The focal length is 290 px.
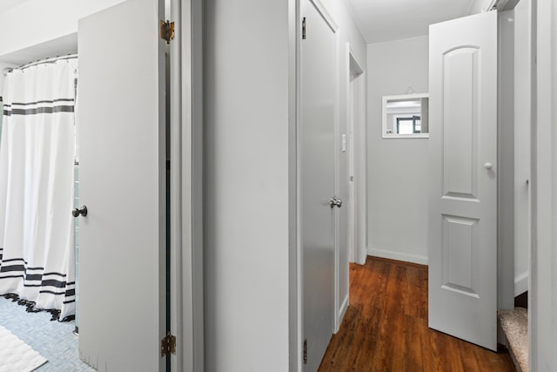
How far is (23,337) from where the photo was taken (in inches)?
80.1

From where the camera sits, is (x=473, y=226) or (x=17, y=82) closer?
(x=473, y=226)

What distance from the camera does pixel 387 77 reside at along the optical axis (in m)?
3.41

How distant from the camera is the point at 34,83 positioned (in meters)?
2.52

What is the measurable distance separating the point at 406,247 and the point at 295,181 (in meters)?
2.75

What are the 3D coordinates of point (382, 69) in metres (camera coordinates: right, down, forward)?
(1.22, -1.37, 3.43)

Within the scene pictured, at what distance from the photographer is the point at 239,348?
4.40ft

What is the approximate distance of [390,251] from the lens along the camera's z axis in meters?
3.58

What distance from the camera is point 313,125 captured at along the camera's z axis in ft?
5.19

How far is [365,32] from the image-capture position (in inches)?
122

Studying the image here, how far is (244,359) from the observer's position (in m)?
1.33

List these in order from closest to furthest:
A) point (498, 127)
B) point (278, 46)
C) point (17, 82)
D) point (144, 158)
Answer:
point (278, 46) < point (144, 158) < point (498, 127) < point (17, 82)

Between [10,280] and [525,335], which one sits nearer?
[525,335]

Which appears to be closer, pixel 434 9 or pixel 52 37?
pixel 52 37

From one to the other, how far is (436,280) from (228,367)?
1.58 m

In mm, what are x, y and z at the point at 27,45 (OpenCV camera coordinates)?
(-2003, -1118, 2328)

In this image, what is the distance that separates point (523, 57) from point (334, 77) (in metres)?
1.19

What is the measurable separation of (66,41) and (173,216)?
1.82m

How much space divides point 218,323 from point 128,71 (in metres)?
1.35

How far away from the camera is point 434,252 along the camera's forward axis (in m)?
2.12

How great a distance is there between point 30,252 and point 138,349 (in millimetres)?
1750

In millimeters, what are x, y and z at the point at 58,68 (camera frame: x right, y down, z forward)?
(-1743, -932, 2314)

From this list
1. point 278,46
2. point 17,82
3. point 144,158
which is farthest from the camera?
point 17,82
